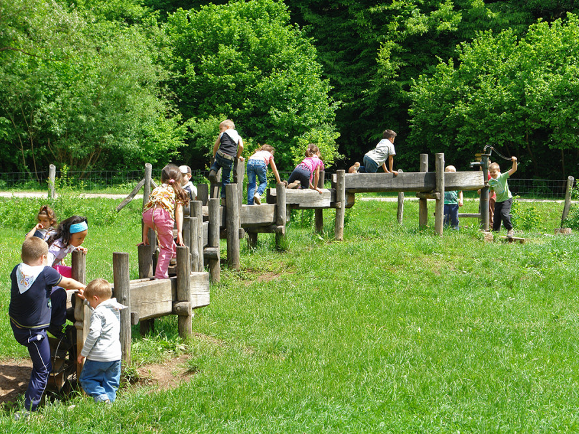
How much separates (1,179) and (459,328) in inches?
922

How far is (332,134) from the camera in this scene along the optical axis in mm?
31289

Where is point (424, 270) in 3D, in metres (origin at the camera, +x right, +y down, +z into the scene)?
(2.11, 0.84, 10.01)

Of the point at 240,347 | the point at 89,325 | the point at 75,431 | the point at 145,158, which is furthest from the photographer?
the point at 145,158

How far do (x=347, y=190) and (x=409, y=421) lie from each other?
25.7 feet

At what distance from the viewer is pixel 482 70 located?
30.4 meters

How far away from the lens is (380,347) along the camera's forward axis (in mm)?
6681

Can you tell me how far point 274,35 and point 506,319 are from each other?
28012mm

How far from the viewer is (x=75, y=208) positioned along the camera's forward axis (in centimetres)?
1899

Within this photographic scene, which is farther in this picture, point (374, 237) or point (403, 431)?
point (374, 237)

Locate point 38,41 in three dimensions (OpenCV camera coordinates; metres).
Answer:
(-10.50, -7.34, 26.44)

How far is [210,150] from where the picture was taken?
3303cm

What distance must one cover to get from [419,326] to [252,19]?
30766 millimetres

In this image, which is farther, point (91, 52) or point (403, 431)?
point (91, 52)

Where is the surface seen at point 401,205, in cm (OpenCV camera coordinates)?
(303, -31, 1724)

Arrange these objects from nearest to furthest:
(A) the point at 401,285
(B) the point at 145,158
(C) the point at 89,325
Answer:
(C) the point at 89,325 → (A) the point at 401,285 → (B) the point at 145,158

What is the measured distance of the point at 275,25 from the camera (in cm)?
3368

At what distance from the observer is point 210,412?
5.06m

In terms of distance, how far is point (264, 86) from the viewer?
31.8 metres

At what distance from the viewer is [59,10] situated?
2677 centimetres

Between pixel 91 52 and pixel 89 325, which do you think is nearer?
pixel 89 325

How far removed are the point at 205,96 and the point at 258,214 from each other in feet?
80.6

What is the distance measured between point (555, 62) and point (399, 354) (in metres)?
25.9
